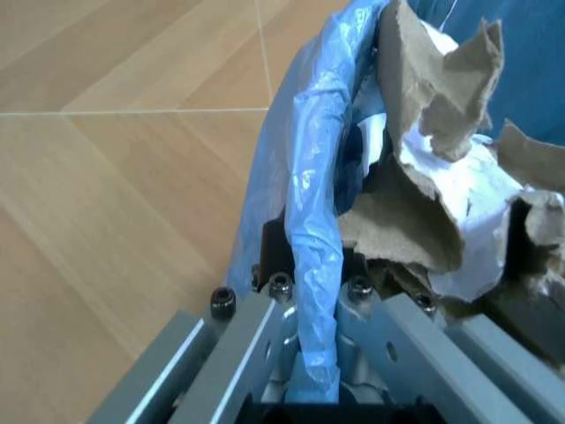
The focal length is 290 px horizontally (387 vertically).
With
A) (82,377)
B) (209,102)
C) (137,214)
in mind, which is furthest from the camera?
(209,102)

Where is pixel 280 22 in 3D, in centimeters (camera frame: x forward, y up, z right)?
(74.6, 37.4, 0.1)

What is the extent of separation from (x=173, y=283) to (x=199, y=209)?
11.0 centimetres

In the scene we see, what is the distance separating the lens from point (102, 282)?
455 mm

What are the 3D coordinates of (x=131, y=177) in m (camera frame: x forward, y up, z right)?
(0.525, 0.049, -0.274)

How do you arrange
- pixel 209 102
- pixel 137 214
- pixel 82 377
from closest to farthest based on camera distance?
pixel 82 377 → pixel 137 214 → pixel 209 102

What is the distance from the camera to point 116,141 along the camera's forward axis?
547mm

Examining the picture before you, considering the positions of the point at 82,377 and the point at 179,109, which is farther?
the point at 179,109

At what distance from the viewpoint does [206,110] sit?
0.605 m

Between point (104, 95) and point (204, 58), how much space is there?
0.713 ft

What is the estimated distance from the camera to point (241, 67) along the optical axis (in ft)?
2.185

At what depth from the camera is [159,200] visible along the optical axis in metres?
0.518

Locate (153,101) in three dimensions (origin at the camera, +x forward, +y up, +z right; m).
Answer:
(0.593, 0.175, -0.263)

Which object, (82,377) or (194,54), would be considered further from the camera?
(194,54)

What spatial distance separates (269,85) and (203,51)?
166mm

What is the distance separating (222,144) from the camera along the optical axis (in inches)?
22.89

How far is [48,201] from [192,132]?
26.0 cm

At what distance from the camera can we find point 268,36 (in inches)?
28.30

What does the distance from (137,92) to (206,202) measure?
247mm

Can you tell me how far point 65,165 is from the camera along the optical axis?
51.5 cm

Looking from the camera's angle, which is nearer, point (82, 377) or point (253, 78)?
point (82, 377)

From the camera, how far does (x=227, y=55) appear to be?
67.4cm

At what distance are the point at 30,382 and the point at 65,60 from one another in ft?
1.551
